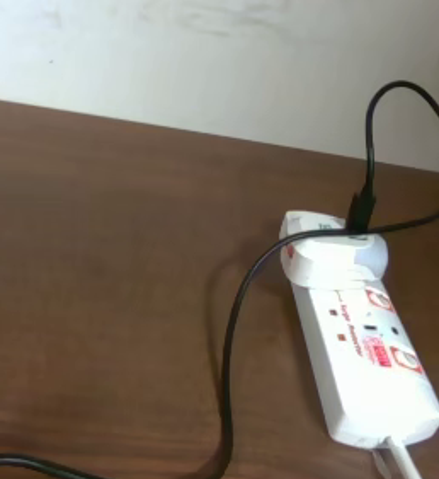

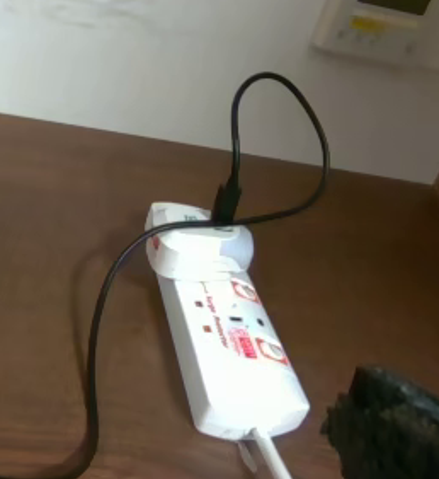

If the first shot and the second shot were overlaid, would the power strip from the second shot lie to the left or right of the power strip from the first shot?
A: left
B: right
A
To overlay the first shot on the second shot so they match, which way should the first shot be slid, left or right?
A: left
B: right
A
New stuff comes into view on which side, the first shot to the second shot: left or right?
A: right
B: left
A
